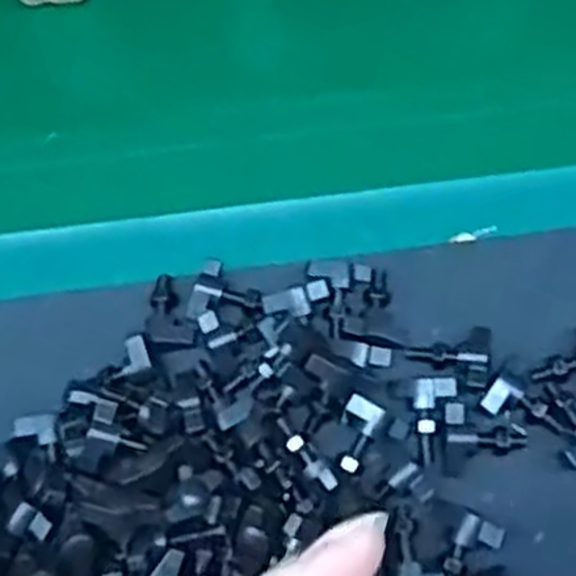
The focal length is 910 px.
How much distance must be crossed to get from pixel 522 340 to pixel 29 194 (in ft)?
0.83

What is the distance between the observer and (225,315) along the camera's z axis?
0.37 meters

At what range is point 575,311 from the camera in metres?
0.36

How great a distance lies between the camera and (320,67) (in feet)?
1.58

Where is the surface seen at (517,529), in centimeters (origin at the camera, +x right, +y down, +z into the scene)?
(8.4, 8.7, 33.7)

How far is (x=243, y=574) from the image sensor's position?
32.4 centimetres

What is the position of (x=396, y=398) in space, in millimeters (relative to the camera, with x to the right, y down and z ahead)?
(42, 41, 351)

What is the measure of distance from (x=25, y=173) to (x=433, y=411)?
24.3cm

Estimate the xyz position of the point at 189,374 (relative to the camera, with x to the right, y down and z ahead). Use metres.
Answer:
(-0.038, 0.033, 0.361)

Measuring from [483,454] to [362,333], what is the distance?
0.06 metres

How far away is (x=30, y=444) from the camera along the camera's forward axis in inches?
13.82

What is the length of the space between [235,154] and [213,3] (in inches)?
3.17

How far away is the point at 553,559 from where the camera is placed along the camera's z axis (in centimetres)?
33.3

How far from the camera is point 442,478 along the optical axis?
344 millimetres

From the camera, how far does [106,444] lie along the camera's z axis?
0.34 metres

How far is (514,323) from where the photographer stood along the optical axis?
0.36m

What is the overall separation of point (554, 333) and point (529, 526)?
7.5 centimetres

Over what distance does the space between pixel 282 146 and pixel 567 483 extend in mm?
237
